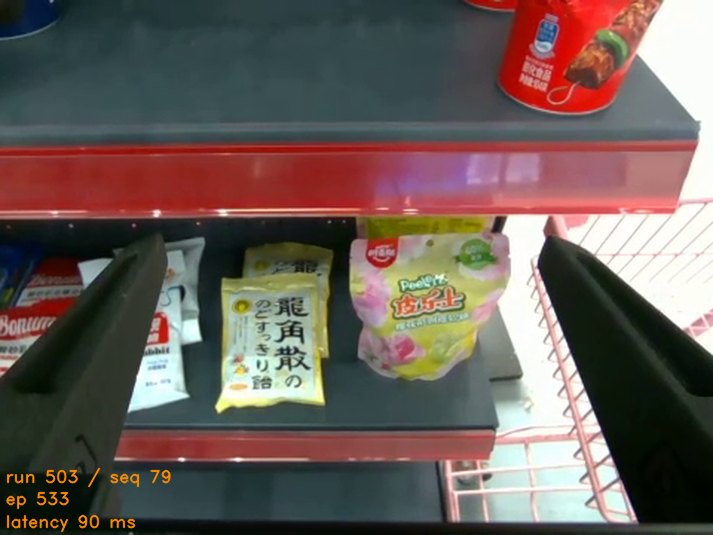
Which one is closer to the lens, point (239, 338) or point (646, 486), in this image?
point (646, 486)
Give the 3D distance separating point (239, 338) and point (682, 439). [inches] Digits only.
23.8
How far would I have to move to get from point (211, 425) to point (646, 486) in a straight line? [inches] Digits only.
23.0
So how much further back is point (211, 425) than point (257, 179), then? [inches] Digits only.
13.1
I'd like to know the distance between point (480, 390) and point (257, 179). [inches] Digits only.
20.9
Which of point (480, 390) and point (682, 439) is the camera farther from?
point (480, 390)
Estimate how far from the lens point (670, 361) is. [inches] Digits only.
3.7
